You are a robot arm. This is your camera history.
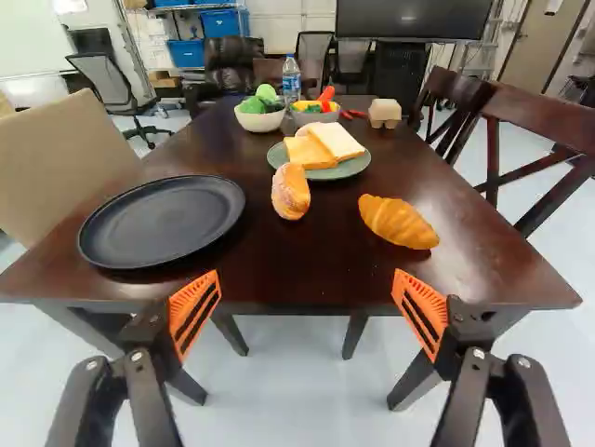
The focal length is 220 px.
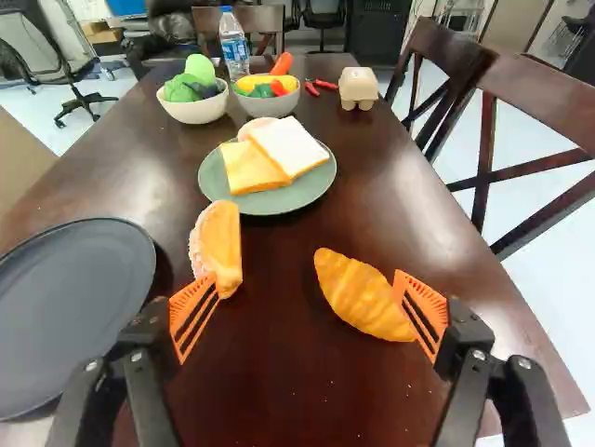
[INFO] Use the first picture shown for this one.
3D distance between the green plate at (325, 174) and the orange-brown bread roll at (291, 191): 0.175 metres
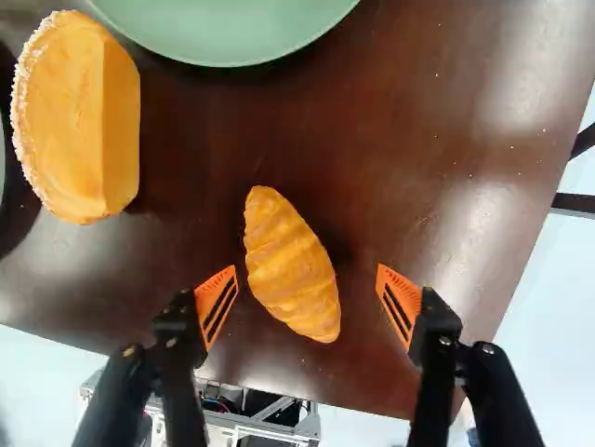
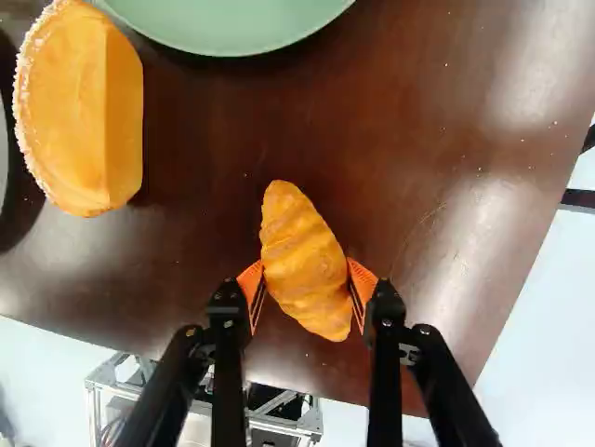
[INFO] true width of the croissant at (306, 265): 0.061 metres
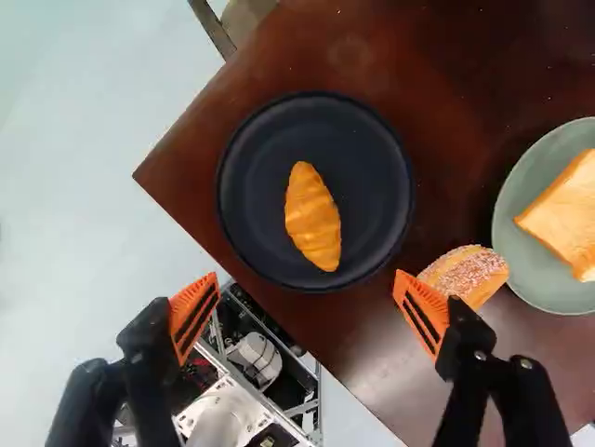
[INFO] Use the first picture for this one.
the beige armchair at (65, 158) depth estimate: 0.623 metres
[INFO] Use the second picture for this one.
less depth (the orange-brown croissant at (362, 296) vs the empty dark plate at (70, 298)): the orange-brown croissant
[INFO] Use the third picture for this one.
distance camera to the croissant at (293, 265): 0.159 metres
